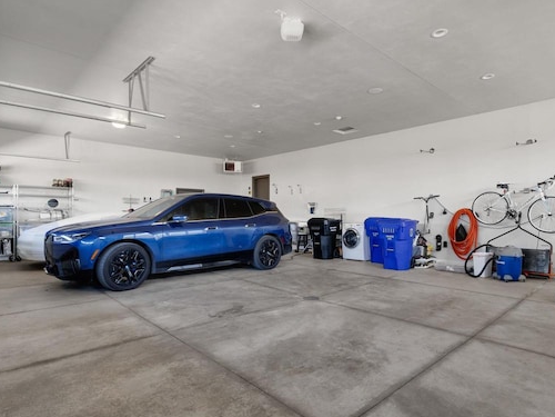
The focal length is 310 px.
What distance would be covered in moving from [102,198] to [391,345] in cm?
836

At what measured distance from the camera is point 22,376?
1.95 metres

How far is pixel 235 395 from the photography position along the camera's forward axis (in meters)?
1.68

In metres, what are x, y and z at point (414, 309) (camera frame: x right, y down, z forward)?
(1.44, 1.06, 3.14)

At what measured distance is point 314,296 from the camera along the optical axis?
3726 millimetres

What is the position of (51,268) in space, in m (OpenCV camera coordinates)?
(-2.82, 0.76, 4.05)

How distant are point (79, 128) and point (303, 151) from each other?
5.49 meters

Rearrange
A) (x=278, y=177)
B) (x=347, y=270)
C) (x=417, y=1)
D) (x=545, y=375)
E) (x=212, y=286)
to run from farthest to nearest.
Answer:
1. (x=278, y=177)
2. (x=347, y=270)
3. (x=212, y=286)
4. (x=417, y=1)
5. (x=545, y=375)

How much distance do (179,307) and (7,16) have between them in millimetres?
3248

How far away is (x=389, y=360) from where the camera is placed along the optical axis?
79.8 inches

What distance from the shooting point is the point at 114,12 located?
9.96 ft

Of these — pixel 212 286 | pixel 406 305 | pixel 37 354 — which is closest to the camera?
pixel 37 354

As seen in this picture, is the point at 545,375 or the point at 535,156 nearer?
the point at 545,375

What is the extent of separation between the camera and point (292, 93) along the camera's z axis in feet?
16.3

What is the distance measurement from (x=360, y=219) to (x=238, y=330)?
5617mm

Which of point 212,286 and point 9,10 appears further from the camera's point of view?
point 212,286

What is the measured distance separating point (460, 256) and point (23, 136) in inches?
386

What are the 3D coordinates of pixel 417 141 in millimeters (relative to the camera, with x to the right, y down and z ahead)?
(3054, -1436, 6606)

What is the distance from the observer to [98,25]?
3240 millimetres

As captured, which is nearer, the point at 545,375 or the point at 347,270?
the point at 545,375

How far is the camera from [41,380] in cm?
189

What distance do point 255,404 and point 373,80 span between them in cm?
425

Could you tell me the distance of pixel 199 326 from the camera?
2.77 metres
